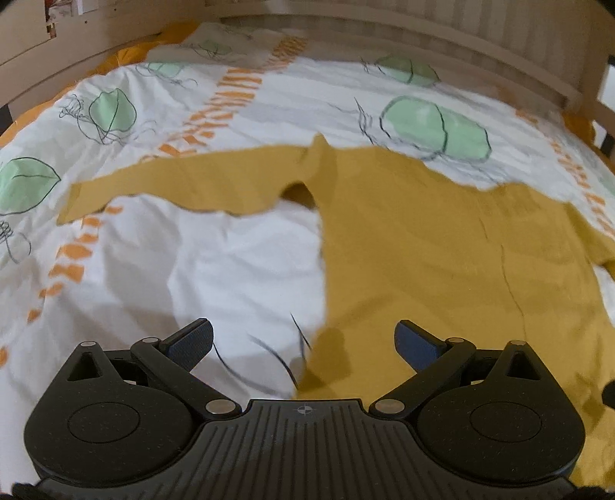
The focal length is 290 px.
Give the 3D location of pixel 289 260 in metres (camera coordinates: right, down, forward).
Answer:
(-0.013, 0.003, 0.268)

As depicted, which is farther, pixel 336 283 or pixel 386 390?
pixel 336 283

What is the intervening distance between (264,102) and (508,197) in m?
0.500

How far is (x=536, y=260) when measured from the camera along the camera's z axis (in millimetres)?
277

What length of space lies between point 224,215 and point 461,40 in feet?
4.204

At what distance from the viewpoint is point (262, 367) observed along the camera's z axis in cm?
20.4

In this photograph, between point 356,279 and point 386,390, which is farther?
point 356,279

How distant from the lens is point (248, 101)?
21.28 inches

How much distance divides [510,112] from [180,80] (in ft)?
3.268

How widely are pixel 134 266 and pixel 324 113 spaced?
0.465m

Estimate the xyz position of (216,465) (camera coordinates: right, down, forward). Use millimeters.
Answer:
(-16, 39, 42)

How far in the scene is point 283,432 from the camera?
0.053 meters

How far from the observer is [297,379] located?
192 millimetres

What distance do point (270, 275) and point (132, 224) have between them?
14.8 centimetres

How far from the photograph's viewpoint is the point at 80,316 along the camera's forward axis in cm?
15.1

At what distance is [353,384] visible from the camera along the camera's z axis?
0.187 meters

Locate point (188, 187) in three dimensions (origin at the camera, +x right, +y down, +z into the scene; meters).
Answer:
(-0.138, -0.085, 0.319)

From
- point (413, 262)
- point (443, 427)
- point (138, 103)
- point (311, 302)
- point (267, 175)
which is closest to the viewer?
point (443, 427)

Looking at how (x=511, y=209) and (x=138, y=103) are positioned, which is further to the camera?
(x=138, y=103)

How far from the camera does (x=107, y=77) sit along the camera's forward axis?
1.540 feet

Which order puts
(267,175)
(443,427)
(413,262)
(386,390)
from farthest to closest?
(267,175) > (413,262) > (386,390) > (443,427)

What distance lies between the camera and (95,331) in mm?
153

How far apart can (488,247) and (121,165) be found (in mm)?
538
